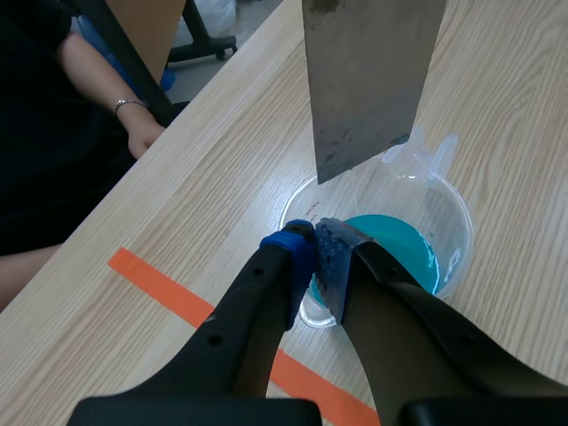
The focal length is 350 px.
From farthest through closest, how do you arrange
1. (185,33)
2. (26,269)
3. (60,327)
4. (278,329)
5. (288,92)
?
(185,33), (26,269), (288,92), (60,327), (278,329)

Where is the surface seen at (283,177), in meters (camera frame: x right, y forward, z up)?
(-0.003, 0.321, 0.040)

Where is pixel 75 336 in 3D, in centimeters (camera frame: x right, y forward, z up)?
(-17.5, 28.7, -9.7)

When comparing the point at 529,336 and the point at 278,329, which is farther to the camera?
the point at 529,336

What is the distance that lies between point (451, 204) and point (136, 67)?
3.844 feet

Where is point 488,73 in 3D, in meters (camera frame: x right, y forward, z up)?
(0.191, 0.327, 0.140)

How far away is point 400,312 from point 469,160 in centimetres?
25.1

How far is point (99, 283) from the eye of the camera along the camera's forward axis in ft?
1.013

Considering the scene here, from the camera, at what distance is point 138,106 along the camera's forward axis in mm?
605

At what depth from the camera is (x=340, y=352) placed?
0.763 ft

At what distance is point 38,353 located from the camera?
287 millimetres

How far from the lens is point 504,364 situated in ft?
0.198

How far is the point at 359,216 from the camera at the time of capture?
0.241m

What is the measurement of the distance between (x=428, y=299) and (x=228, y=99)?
1.208 feet

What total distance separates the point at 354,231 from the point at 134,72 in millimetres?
1216

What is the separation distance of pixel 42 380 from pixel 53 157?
0.319m

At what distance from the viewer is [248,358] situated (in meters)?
0.068

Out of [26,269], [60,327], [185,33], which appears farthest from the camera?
[185,33]

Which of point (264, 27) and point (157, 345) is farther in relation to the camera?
point (264, 27)

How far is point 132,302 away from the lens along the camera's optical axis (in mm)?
291

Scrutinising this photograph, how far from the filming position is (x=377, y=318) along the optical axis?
8.8cm

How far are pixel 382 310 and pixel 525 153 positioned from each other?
264 mm

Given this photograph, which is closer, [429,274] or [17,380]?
[429,274]
